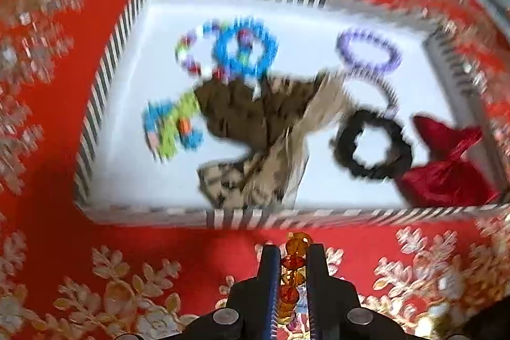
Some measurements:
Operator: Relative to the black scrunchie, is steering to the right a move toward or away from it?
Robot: toward
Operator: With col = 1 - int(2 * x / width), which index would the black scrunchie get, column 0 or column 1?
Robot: column 0
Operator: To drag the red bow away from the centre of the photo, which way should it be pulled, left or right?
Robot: right
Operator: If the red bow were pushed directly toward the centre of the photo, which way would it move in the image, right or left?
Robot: left
